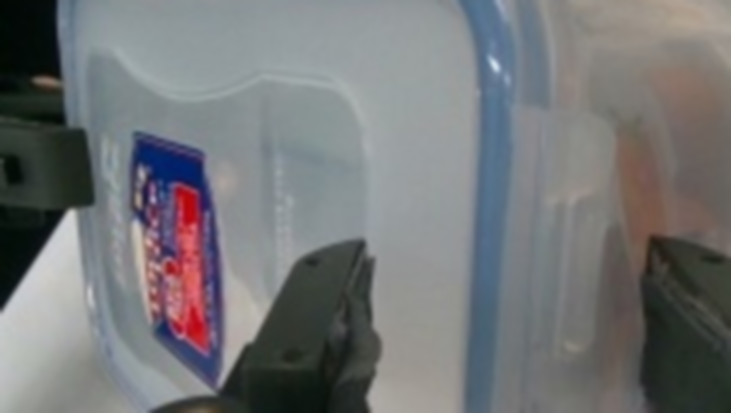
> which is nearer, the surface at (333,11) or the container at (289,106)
The surface at (333,11)
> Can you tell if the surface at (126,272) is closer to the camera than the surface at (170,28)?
No
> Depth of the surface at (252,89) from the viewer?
About 14.1 centimeters
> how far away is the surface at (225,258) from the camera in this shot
About 17.4 centimeters
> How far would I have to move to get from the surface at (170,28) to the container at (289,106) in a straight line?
About 6.8 centimeters
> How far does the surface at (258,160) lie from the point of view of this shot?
About 14.5 centimeters
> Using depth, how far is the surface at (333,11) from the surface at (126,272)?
About 15.5 centimeters
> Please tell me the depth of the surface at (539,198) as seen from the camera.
About 7.6 centimeters
